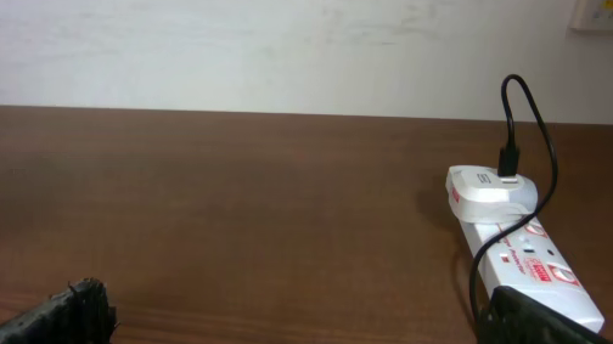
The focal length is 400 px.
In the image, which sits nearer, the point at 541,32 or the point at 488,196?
the point at 488,196

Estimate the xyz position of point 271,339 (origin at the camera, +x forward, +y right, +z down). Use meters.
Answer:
(0.281, -0.025, 0.118)

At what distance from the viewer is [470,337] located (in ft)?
0.94

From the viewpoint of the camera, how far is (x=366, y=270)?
0.34 m

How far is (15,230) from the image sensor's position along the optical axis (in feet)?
1.25

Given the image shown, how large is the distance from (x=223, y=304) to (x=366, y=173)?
240mm

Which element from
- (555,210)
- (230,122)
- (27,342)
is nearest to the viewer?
(27,342)

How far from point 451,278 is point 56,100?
647 millimetres

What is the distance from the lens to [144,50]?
1.919ft

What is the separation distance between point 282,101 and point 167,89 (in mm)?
184

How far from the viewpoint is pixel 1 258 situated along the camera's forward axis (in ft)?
1.14

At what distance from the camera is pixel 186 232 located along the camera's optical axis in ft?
1.24

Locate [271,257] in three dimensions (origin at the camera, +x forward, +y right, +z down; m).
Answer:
(0.352, -0.031, 0.075)

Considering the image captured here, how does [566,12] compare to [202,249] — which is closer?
[202,249]

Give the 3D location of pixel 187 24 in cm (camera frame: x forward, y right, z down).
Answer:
(56.2, -17.2, -21.4)

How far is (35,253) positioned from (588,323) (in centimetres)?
44.2

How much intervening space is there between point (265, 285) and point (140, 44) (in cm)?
43.9

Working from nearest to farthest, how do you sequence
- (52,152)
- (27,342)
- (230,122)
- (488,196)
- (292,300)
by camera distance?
(27,342)
(292,300)
(488,196)
(52,152)
(230,122)

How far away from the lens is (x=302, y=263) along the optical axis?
0.35 meters

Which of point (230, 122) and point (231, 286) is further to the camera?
point (230, 122)

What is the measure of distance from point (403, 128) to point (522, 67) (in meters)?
0.19

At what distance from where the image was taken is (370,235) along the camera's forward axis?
379mm

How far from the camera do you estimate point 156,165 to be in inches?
19.16
